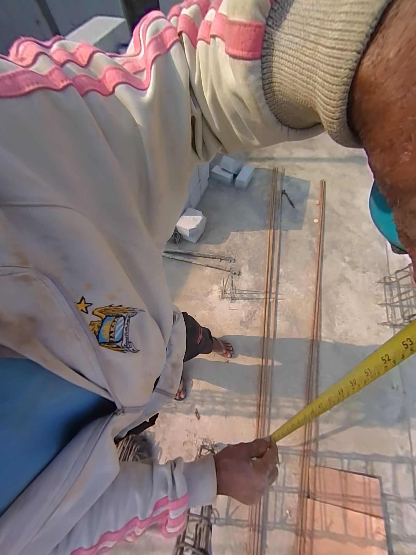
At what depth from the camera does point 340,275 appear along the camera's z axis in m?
1.579

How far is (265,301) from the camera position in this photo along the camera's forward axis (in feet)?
4.891

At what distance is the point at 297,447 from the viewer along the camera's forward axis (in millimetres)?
1148

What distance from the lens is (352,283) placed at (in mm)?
1554

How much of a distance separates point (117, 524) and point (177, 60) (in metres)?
0.567

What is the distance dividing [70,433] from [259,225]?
1.806m

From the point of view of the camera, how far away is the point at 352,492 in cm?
105.1

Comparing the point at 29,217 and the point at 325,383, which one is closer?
the point at 29,217

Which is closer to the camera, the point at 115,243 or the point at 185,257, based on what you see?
the point at 115,243

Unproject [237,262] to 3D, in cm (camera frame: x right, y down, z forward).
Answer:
(23.5, -11.7, 162.4)

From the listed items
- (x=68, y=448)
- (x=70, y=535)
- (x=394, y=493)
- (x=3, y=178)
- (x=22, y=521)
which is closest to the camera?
(x=3, y=178)

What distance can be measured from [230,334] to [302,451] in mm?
745

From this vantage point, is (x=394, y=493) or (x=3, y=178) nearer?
(x=3, y=178)

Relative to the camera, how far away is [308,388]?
1258 millimetres

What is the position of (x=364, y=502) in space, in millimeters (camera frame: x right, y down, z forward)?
(798, 1149, 1031)

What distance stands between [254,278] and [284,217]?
2.299ft

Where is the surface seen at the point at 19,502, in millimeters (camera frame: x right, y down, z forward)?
(-143, 171, 153)

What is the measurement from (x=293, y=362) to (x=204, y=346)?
80.5 cm

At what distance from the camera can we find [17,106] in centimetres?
12.0

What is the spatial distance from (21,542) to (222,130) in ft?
1.218

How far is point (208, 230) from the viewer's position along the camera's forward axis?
1.741 metres

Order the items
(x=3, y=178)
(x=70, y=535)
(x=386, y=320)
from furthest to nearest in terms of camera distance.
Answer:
(x=386, y=320) → (x=70, y=535) → (x=3, y=178)

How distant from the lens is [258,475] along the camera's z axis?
343 mm
